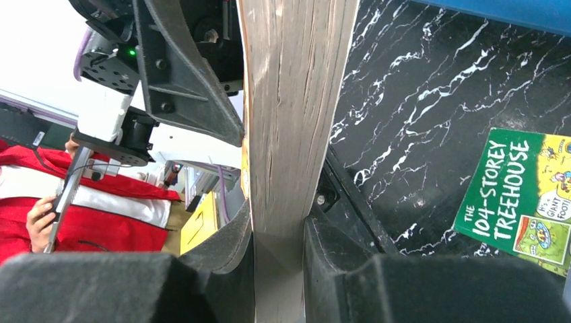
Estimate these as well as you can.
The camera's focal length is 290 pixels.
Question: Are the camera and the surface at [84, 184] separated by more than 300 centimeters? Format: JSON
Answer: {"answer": false}

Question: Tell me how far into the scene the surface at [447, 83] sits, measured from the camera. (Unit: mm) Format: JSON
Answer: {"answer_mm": 443}

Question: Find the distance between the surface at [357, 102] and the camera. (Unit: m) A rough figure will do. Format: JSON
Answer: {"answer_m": 0.59}

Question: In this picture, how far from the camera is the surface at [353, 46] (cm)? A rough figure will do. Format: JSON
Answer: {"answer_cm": 66}

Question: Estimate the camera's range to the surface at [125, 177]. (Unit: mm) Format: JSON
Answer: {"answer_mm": 1205}

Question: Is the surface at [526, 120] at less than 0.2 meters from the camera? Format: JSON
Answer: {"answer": false}

